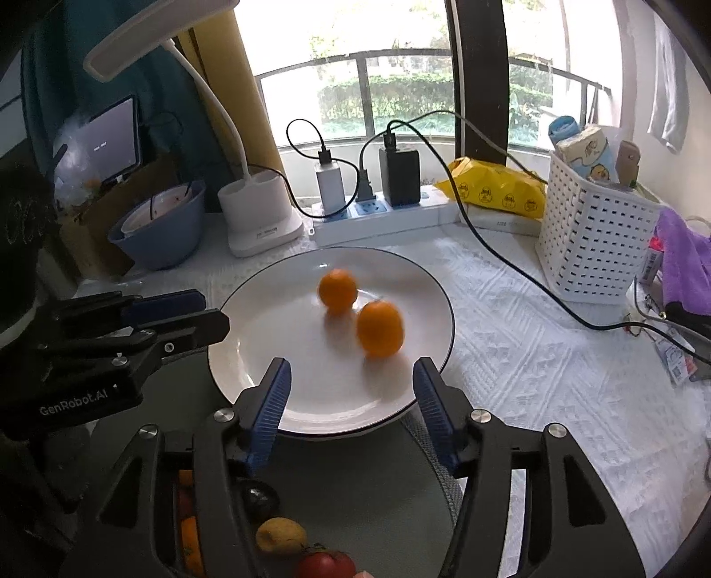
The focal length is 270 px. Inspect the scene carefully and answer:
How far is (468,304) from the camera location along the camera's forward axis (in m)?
0.217

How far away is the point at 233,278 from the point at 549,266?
336 millimetres

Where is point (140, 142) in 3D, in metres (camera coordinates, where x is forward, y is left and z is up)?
(0.340, 0.394, 0.278)

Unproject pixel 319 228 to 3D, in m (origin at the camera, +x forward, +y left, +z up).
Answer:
(0.302, 0.036, 0.070)

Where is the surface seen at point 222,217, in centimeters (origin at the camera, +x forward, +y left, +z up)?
(42.2, 22.0, 12.6)

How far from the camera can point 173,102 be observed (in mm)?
312

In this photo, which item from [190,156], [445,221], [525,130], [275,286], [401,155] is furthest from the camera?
[525,130]

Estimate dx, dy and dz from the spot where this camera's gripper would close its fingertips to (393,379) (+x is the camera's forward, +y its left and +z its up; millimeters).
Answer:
(38, -26, -20)

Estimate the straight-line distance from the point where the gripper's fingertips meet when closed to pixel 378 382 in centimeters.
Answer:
4.8

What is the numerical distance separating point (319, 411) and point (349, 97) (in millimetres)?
1930

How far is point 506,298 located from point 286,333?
0.191 m

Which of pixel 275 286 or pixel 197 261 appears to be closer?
pixel 275 286

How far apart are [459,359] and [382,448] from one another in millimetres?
83

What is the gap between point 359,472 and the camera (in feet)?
0.434

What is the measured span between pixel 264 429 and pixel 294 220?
30.7 cm

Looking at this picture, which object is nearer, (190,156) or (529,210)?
(529,210)

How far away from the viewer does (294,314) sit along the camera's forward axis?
8.99 inches

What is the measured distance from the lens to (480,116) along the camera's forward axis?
0.284 metres

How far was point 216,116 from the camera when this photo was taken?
28.6 cm

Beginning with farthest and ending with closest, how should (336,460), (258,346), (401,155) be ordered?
(401,155)
(258,346)
(336,460)

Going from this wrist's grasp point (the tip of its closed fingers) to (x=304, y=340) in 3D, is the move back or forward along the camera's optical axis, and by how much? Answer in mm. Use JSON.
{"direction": "forward", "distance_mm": 78}

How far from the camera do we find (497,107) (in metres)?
0.266

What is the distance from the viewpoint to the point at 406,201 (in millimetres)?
304

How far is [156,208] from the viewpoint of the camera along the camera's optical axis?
33.9 cm

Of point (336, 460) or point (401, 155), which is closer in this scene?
point (336, 460)

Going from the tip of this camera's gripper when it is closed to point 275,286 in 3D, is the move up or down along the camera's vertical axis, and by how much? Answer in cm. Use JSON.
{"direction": "up", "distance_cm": 4.1}

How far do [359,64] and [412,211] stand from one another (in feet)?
5.564
